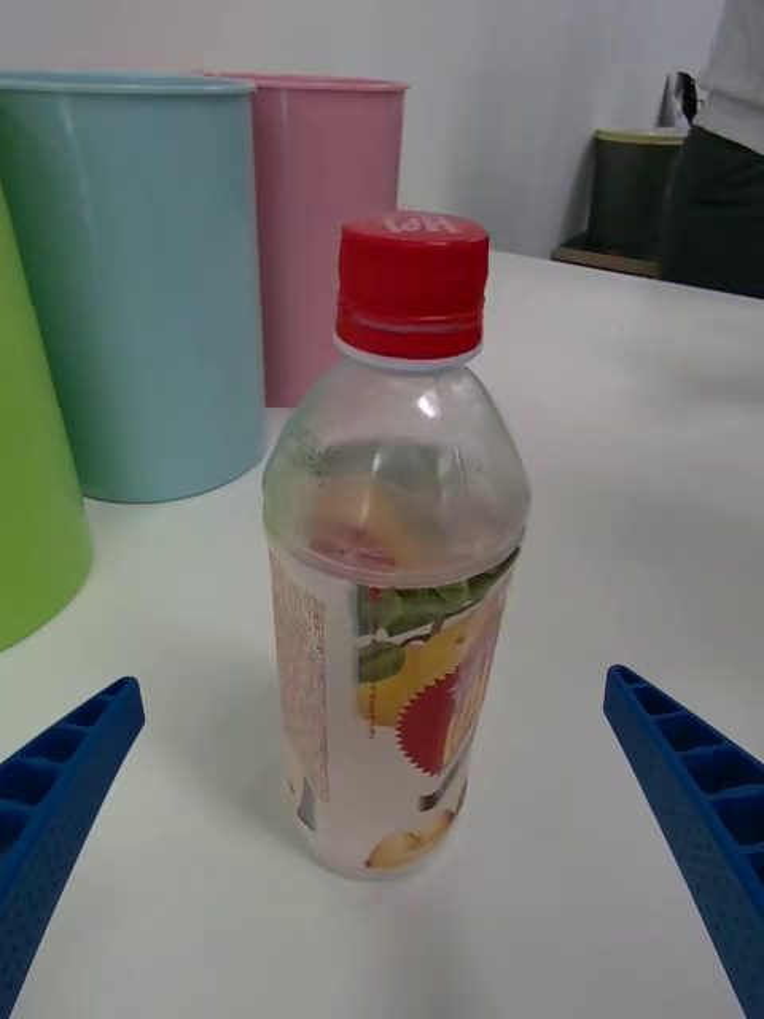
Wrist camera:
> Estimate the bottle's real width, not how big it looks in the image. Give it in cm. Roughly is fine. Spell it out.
Six centimetres
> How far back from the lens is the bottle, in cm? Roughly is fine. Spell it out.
Thirteen centimetres
